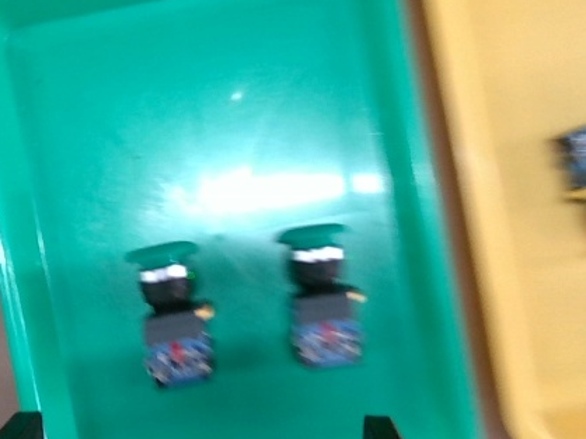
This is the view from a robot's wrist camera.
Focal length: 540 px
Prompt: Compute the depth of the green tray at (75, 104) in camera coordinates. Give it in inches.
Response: 12.6 inches

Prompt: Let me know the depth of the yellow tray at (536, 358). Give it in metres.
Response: 0.340 metres

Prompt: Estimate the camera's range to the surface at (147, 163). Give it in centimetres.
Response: 32.2 centimetres

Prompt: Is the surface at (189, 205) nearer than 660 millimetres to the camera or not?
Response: Yep

